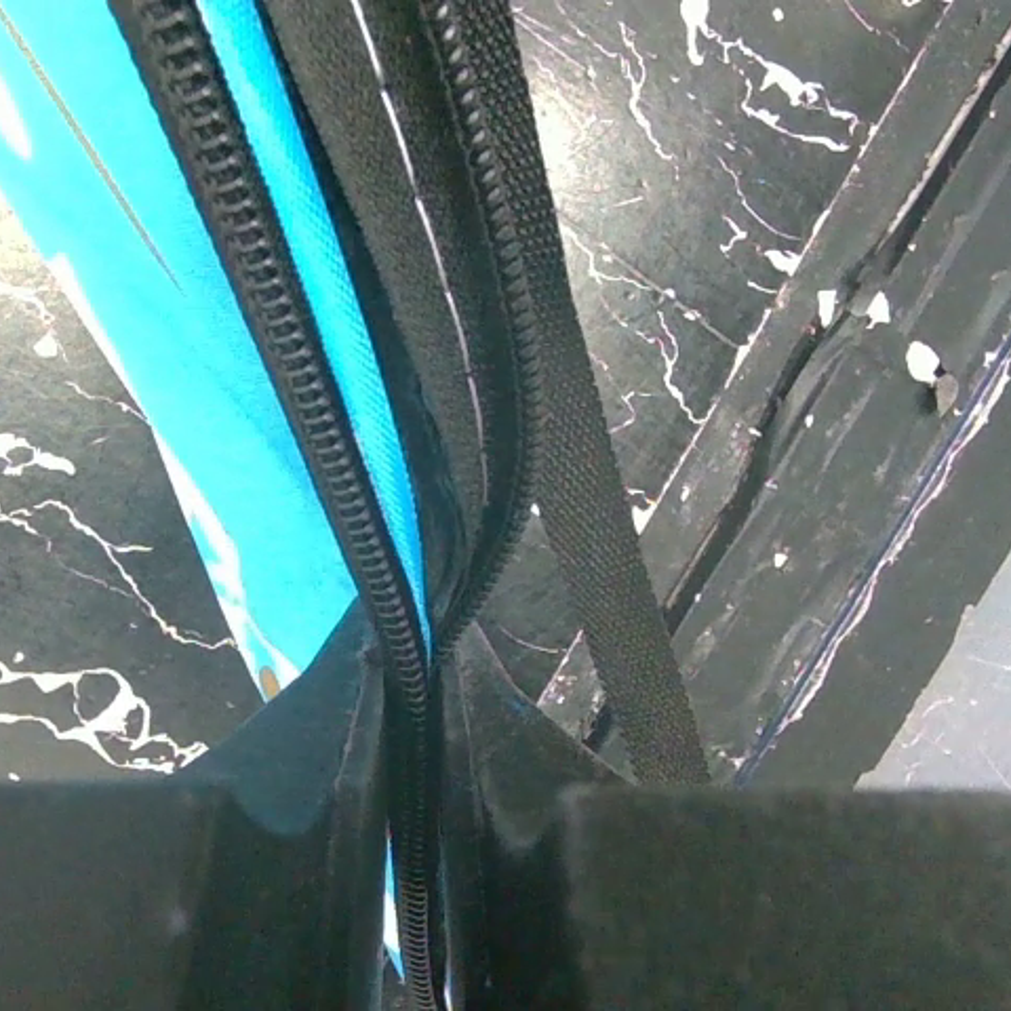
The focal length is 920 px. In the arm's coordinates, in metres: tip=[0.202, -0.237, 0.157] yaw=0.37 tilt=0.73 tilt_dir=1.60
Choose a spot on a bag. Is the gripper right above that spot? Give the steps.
Bag: at (255, 243)
Spot straight below the gripper: (291, 482)
Error right in the picture ≈ -0.028 m
Error up in the picture ≈ 0.055 m
Picture right, in the arm's axes = (cos(yaw), sin(yaw)) = (cos(0.37), sin(0.37)) = (0.932, 0.362)
Picture up, in the arm's axes = (-sin(yaw), cos(yaw)) = (-0.362, 0.932)
Move = error right * picture right + error up * picture up = -0.028 * (0.932, 0.362) + 0.055 * (-0.362, 0.932) = (-0.046, 0.041) m
New position = tip + move = (0.202, -0.237) + (-0.046, 0.041) = (0.156, -0.196) m
Distance to move = sqrt((-0.046)^2 + 0.041^2) = 0.062 m
Lined up (within 0.02 m)? 0.062 >= 0.02, so no
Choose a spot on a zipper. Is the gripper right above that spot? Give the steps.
Zipper: at (304, 394)
Spot straight below the gripper: (291, 482)
Error right in the picture ≈ -0.023 m
Error up in the picture ≈ 0.040 m
Picture right, in the arm's axes = (cos(yaw), sin(yaw)) = (cos(0.37), sin(0.37)) = (0.932, 0.362)
Picture up, in the arm's axes = (-sin(yaw), cos(yaw)) = (-0.362, 0.932)
Move = error right * picture right + error up * picture up = -0.023 * (0.932, 0.362) + 0.040 * (-0.362, 0.932) = (-0.036, 0.029) m
New position = tip + move = (0.202, -0.237) + (-0.036, 0.029) = (0.166, -0.208) m
Distance to move = sqrt((-0.036)^2 + 0.029^2) = 0.046 m
Lined up (within 0.02 m)? 0.046 >= 0.02, so no
